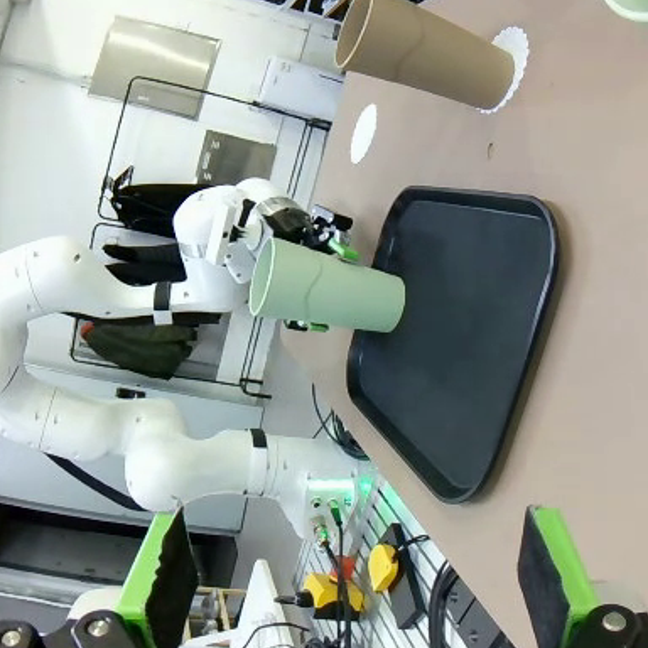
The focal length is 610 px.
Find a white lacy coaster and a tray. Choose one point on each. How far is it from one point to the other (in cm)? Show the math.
White lacy coaster: at (512, 37), depth: about 54.0 cm
Tray: at (436, 382), depth: about 58.1 cm
Gap across the image: about 35.3 cm
Depth gap = 58.1 - 54.0 = 4.1 cm
Distance = sqrt(gap across the image^2 + depth gap^2) = sqrt(35.3^2 + 4.1^2) = 35.5 cm
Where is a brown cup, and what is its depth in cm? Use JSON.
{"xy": [392, 41], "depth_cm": 48.2}
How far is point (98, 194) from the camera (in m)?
3.91
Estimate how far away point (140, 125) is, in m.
3.87
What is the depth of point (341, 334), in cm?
84.0
